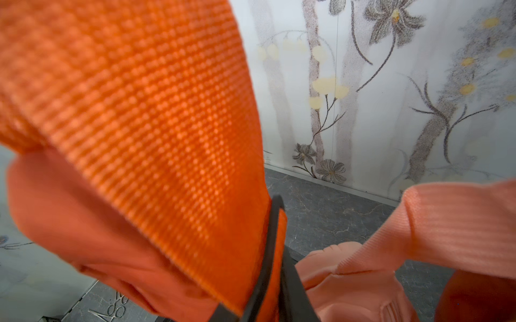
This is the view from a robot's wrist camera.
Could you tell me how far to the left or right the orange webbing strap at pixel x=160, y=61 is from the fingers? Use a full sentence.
Measured left/right from the fingertips, the orange webbing strap at pixel x=160, y=61 sits 2.7 centimetres to the left.
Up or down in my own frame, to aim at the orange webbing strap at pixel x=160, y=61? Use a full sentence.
For pointing at the orange webbing strap at pixel x=160, y=61, the required shift in the wrist image is up.
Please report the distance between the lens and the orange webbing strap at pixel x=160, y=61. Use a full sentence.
The distance between the lens and the orange webbing strap at pixel x=160, y=61 is 4.7 centimetres.
